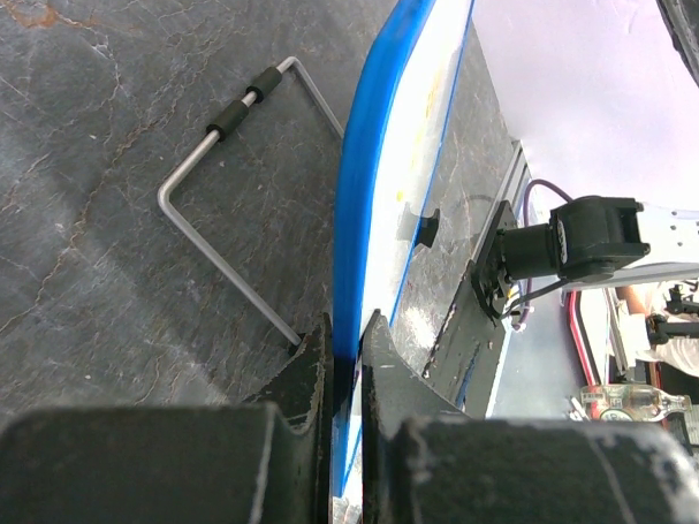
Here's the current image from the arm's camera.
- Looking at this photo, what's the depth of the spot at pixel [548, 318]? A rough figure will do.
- Close to 74 centimeters.
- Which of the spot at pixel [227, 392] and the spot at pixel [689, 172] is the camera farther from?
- The more distant is the spot at pixel [689, 172].
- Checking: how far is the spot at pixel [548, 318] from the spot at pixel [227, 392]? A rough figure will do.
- Just about 66 centimeters.
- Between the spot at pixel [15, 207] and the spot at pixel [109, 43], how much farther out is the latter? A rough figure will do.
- by 4 centimeters
